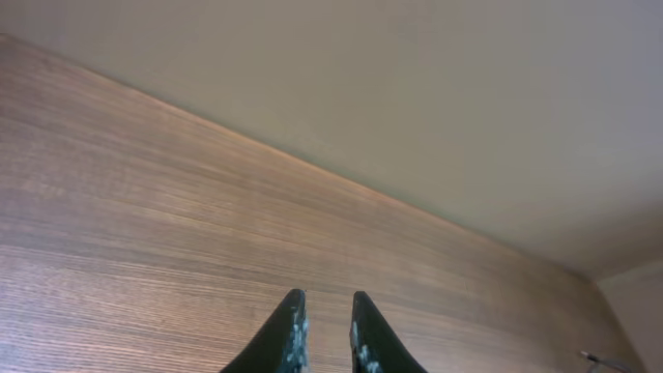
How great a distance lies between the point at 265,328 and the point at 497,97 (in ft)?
1.869

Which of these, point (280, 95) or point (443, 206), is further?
point (443, 206)

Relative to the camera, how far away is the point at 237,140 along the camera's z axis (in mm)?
553

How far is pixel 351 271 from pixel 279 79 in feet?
1.025

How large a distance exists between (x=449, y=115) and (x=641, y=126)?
1.167 ft

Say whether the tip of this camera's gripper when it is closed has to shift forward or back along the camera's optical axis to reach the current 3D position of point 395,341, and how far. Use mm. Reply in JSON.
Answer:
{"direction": "back", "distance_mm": 31}

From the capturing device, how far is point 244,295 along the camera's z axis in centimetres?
40.7

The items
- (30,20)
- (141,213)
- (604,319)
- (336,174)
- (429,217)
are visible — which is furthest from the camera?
(604,319)

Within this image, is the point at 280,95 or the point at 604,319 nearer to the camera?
the point at 280,95

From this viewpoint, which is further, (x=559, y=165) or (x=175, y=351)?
(x=559, y=165)

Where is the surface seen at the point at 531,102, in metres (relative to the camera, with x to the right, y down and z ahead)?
(0.326, -0.139, 0.543)

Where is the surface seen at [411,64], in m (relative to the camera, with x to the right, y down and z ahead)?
(0.116, -0.179, 0.487)

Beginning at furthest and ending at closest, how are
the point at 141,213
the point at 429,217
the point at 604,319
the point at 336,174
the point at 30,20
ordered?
the point at 604,319 > the point at 429,217 > the point at 336,174 > the point at 30,20 > the point at 141,213

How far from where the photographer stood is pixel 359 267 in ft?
1.761

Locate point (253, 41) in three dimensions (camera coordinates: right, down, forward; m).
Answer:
(-0.107, -0.198, 0.454)

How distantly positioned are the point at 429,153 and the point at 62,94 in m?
0.566

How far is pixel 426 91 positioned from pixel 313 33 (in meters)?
0.195

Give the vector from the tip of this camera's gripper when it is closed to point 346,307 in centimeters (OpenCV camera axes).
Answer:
(2.1, 13.7, 38.3)

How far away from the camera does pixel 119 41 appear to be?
0.447m

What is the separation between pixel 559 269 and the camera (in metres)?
0.954

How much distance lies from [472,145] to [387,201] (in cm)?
19.2

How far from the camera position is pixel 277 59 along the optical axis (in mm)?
474

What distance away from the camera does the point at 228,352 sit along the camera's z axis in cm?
36.0

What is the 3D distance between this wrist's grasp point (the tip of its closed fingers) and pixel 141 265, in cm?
34.3

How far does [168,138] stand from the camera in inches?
18.89

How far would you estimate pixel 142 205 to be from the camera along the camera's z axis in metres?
0.402

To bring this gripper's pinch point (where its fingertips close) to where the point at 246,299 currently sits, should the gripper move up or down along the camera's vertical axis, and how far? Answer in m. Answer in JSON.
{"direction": "down", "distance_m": 0.102}
